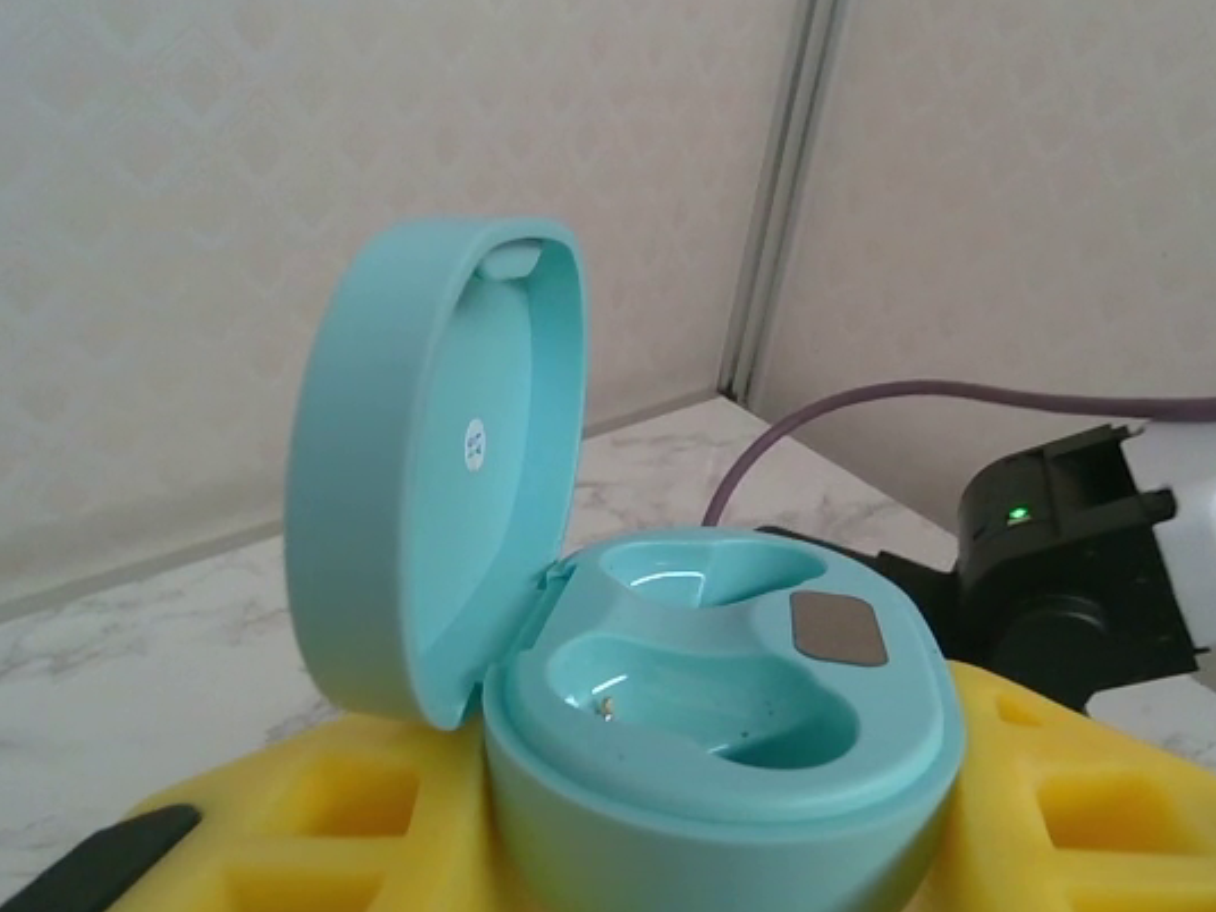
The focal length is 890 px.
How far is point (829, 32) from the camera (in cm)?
82.7
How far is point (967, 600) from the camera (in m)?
0.28
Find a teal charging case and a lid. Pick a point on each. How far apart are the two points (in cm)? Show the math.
Teal charging case: at (706, 801), depth ≈ 6.4 cm
Lid: at (380, 438), depth ≈ 6.4 cm
Gap across the image ≈ 3.5 cm
Depth gap = 6.4 - 6.4 = 0.0 cm
Total distance = √(gap across the image² + depth gap²) = √(3.5² + 0.0²) = 3.5 cm
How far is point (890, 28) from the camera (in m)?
0.80
